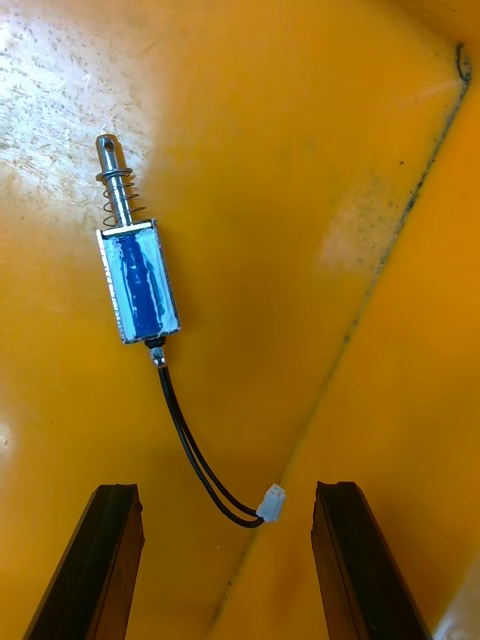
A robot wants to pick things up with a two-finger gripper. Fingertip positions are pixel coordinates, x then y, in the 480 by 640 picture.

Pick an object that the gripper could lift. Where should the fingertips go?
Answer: [[68, 277], [204, 249]]

